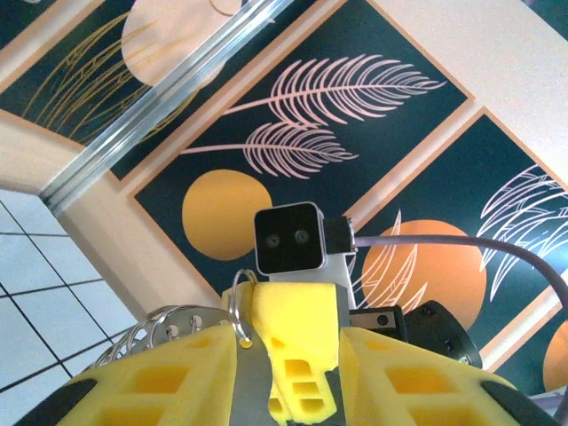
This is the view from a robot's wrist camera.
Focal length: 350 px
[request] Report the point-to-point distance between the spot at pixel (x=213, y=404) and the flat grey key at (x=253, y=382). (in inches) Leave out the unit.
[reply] 2.4
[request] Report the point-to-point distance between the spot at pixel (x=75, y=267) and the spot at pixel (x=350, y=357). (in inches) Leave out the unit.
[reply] 23.3
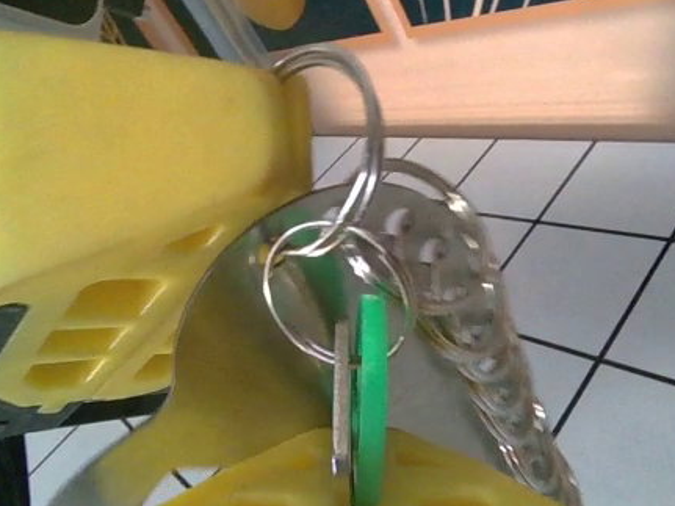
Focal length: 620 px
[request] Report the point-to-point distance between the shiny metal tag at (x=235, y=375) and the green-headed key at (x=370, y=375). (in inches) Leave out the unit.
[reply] 1.1
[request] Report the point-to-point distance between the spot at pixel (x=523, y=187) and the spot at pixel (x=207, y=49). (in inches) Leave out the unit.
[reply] 18.0
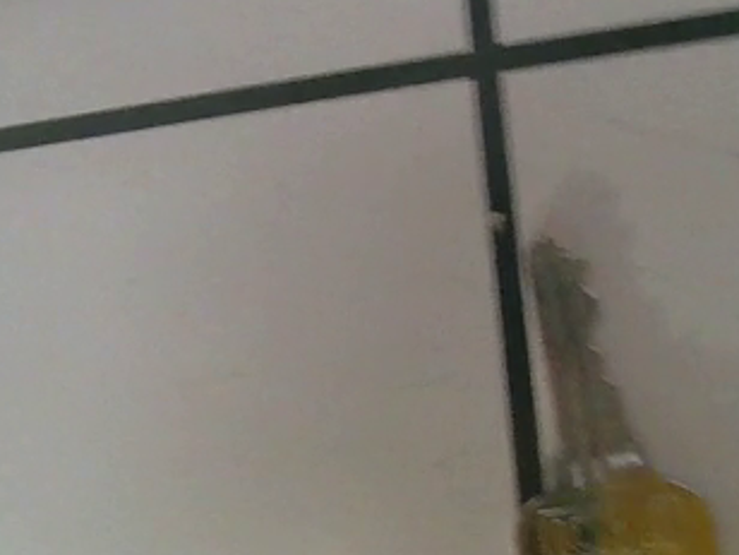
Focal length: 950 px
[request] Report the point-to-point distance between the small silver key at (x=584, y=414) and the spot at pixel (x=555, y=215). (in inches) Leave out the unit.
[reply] 1.1
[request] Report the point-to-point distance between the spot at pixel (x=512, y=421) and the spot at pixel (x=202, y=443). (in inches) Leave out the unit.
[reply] 1.8
